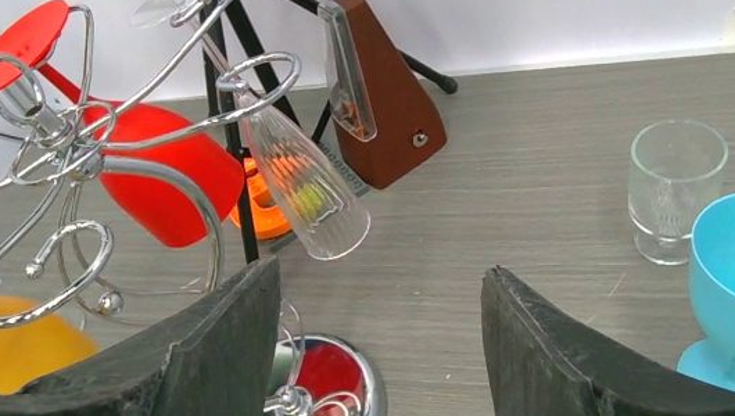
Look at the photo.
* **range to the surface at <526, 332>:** 9.7 cm
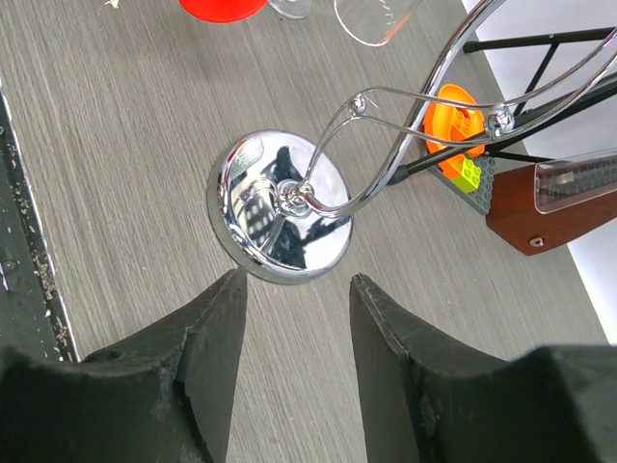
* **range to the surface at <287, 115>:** 43.4 cm
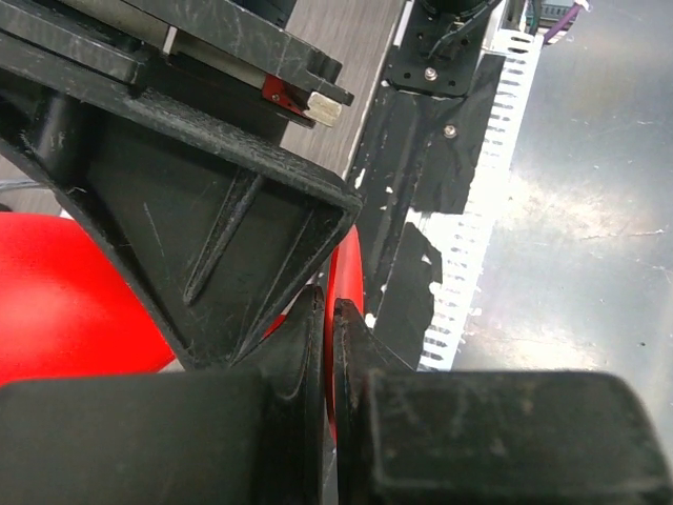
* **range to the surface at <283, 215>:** 11.8 cm
